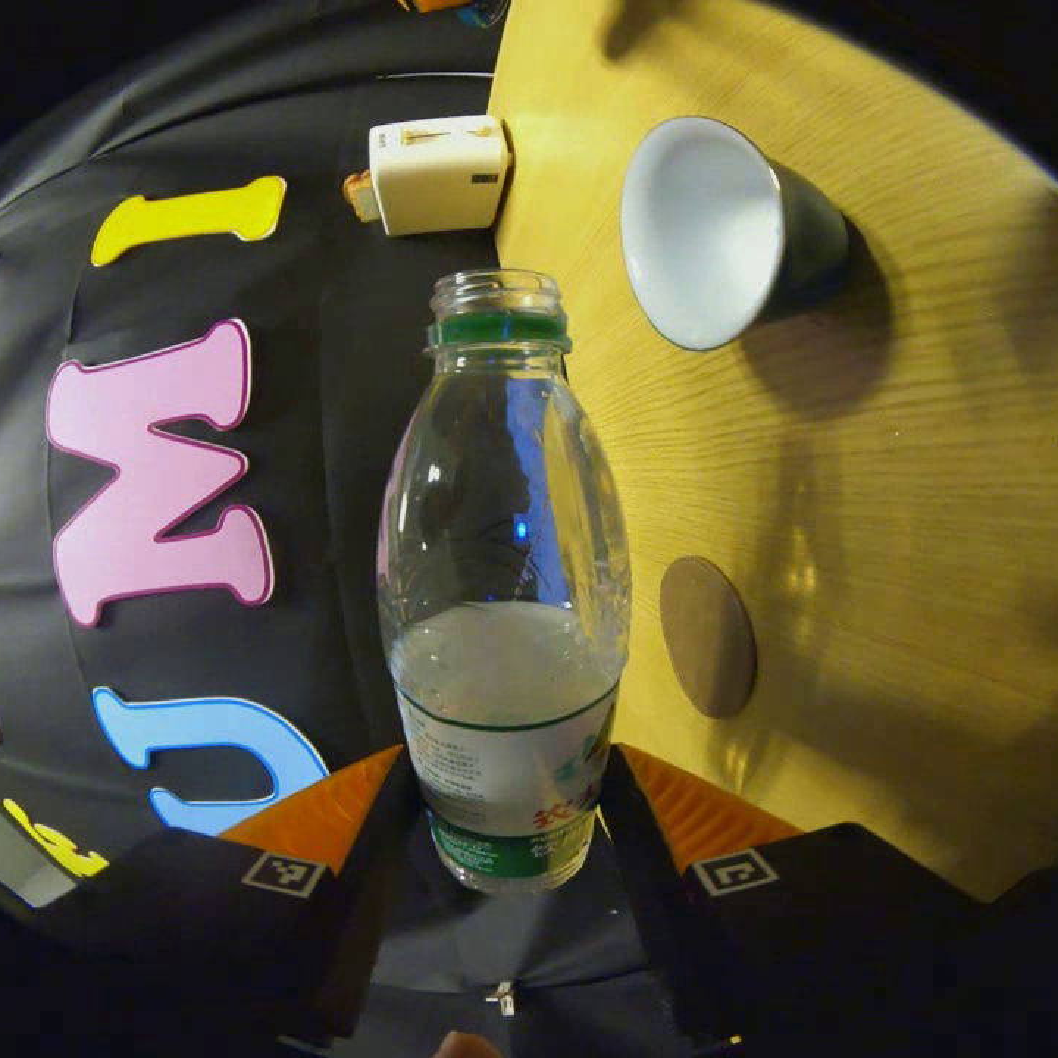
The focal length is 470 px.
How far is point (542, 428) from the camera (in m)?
0.089
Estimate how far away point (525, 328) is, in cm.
8.6
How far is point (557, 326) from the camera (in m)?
0.090
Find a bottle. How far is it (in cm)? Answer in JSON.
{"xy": [506, 592], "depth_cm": 8.9}
